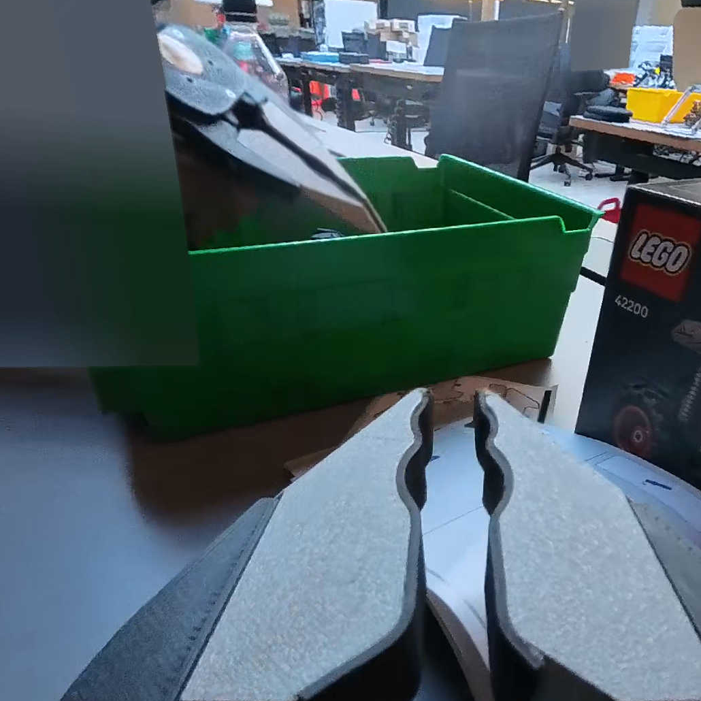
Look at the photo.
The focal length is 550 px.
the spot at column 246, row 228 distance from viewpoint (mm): 395
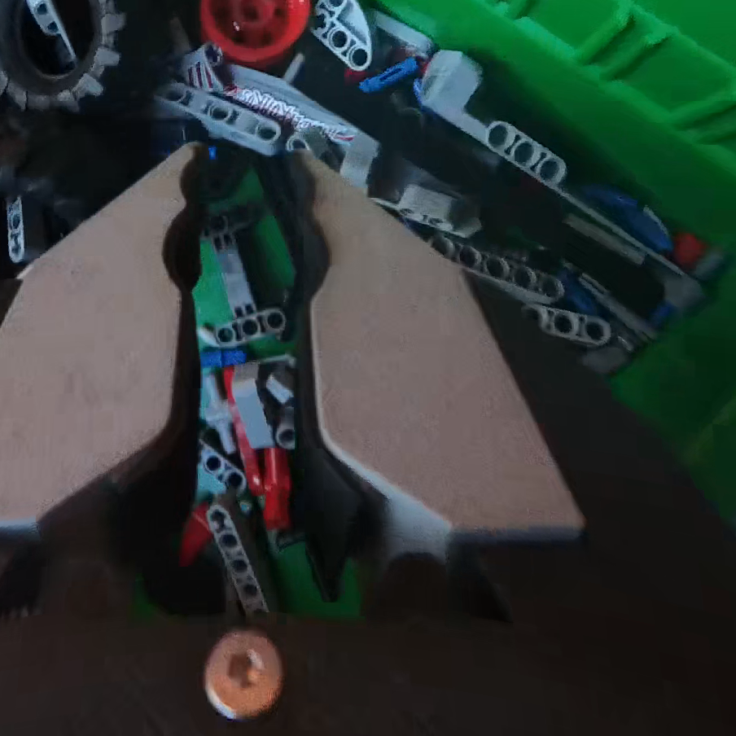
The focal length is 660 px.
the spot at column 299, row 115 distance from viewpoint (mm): 175
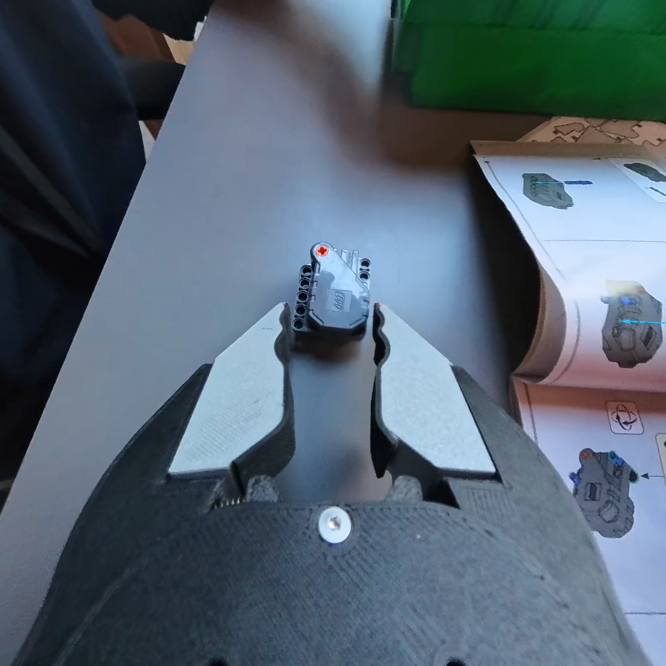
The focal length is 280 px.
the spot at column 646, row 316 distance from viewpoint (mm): 119
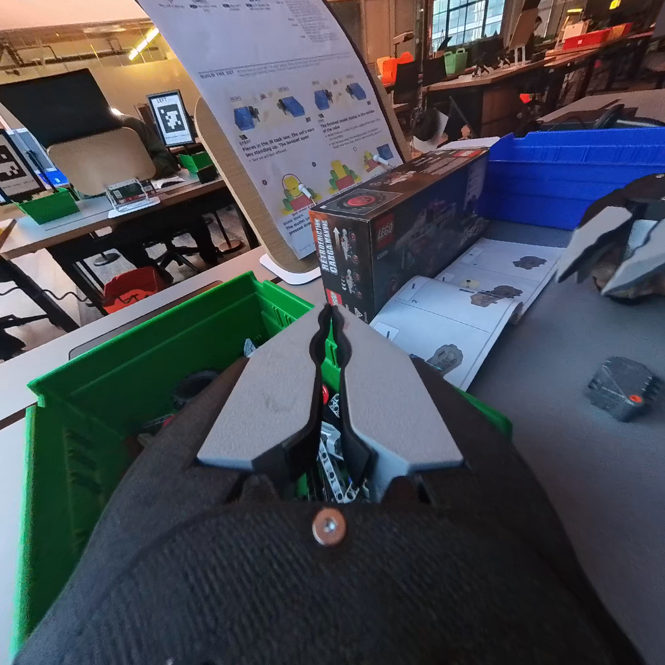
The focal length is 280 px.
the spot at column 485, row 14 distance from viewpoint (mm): 4726
